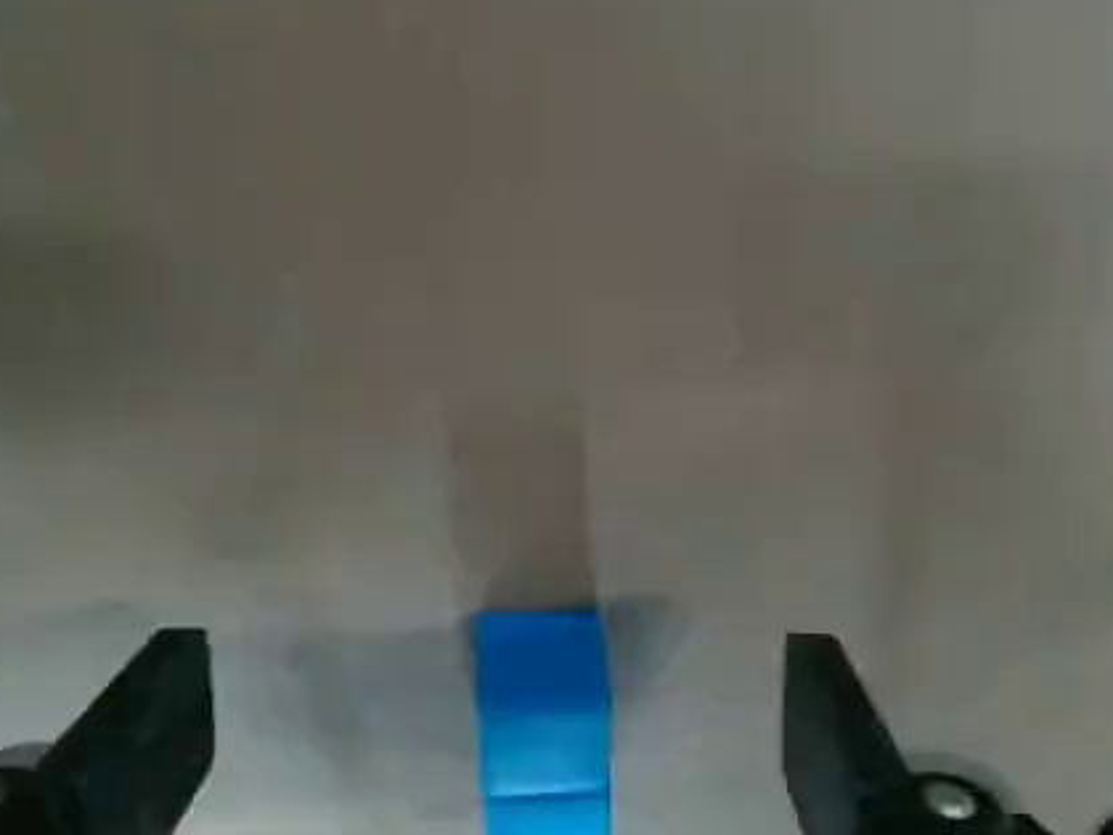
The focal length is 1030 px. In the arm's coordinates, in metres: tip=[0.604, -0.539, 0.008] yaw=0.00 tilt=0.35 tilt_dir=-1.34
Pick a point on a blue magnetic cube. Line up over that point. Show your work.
Blue magnetic cube: at (544, 690)
Going straight down, the gripper lands at: (504, 653)
Gap right in the image ≈ 0.006 m
Gap up in the image ≈ -0.002 m
Image right, in the arm's axes = (cos(yaw), sin(yaw)) = (cos(0.00), sin(0.00)) = (1.000, 0.000)
Image up, in the arm's axes = (-sin(yaw), cos(yaw)) = (0.000, 1.000)
Move = gap right × image right + gap up × image up = 0.006 × (1.000, 0.000) + (-0.002) × (0.000, 1.000) = (0.006, -0.002) m
Target = tip + move = (0.604, -0.539) + (0.006, -0.002) = (0.610, -0.541) m
Distance to move = √(0.006² + (-0.002)²) = 0.006 m
Already lined up (within 0.02 m)? 0.006 < 0.02, so yes
